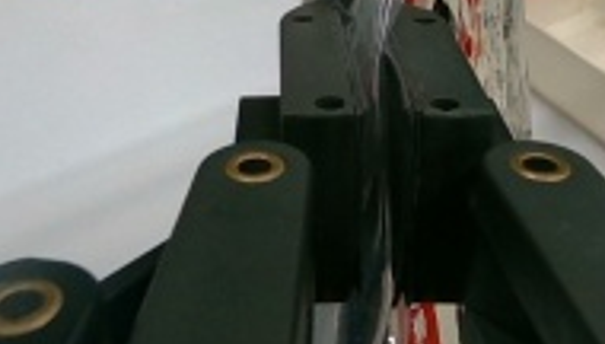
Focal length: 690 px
[request] What depth would a depth sensor at the camera report for the surface at (x=189, y=176)? (in centimeters) Roughly is fine.
[reply] Around 37 cm.
[request] From the camera, how far is the surface at (x=342, y=256)? (in centimeters) Roughly is fine.
[reply] Somewhere near 9 cm.
[request] The surface at (x=173, y=269) or the surface at (x=402, y=246): which one is farther away from the camera?
[reply] The surface at (x=402, y=246) is the farther one.
[request] What's the depth of the surface at (x=418, y=138) in this frame? (in centimeters) Roughly is fine.
[reply] Looks like 9 cm.
[request] Estimate the distance between the camera and the surface at (x=504, y=218). (in centimeters) Roughly is fine.
[reply] Roughly 7 cm from the viewpoint.
